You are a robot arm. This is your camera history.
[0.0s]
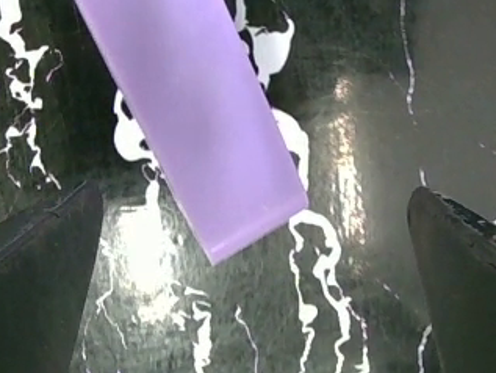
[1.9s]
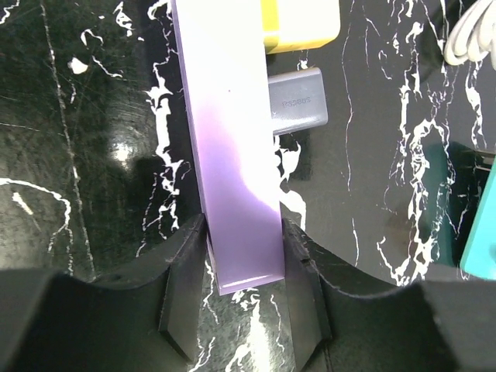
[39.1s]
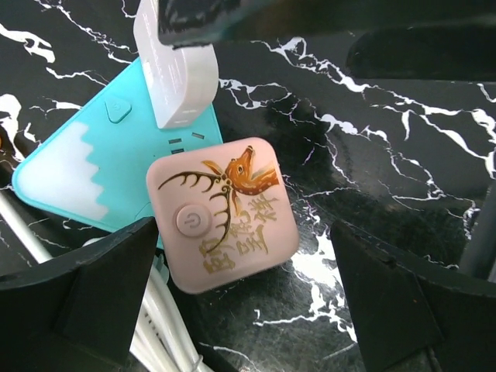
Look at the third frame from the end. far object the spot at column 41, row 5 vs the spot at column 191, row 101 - The spot at column 41, row 5.
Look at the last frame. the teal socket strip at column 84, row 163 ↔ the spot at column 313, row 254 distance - 15.8 centimeters.
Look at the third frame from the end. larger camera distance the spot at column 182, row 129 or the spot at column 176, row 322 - The spot at column 176, row 322.
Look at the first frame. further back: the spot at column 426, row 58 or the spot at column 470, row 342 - The spot at column 426, row 58.
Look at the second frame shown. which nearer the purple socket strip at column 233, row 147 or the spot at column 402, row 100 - The purple socket strip at column 233, row 147.
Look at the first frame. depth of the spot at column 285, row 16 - 19.7 centimeters.
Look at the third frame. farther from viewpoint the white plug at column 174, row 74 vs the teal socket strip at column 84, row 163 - The teal socket strip.
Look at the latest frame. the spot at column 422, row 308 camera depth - 7.4 centimeters.
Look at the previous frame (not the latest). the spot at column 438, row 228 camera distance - 28.8 centimeters.
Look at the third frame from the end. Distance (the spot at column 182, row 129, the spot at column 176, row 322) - 9.3 centimeters.
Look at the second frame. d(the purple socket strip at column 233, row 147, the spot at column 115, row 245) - 8.3 centimeters.
